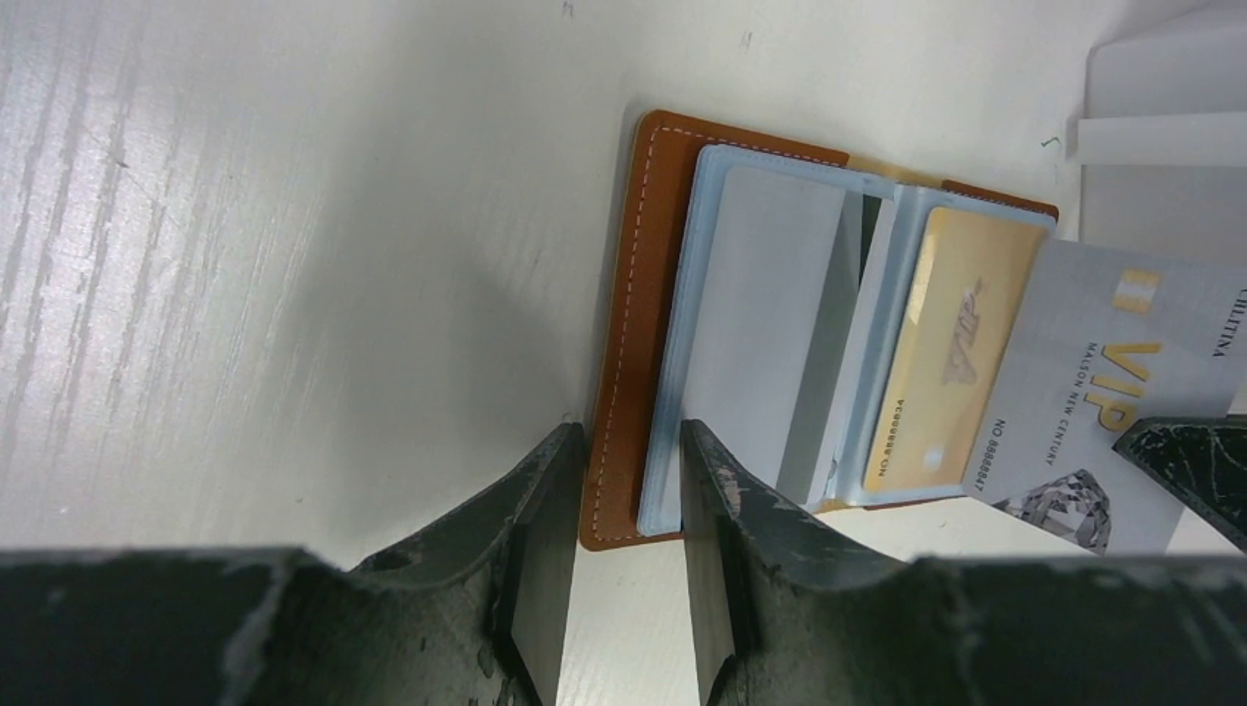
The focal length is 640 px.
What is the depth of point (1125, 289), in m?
0.18
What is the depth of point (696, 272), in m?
0.14
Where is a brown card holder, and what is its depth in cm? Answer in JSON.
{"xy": [672, 136], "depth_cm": 13.3}
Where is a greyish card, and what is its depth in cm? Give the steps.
Pixel: (1128, 346)
Edges: (1066, 537), (1159, 258)
Size in pixels = sqrt((1159 - 1066)^2 + (537 - 258)^2) = 294 px
Real size ≈ 8.5 cm
Depth = focal length * real size / size in pixels = 640 * 8.5 / 294 = 18.5 cm
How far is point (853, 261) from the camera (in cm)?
16.1
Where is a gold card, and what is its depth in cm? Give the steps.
Pixel: (975, 256)
Edges: (917, 486), (989, 216)
Size in pixels = sqrt((989 - 917)^2 + (486 - 216)^2) = 279 px
Real size ≈ 8.4 cm
Depth = focal length * real size / size in pixels = 640 * 8.4 / 279 = 19.3 cm
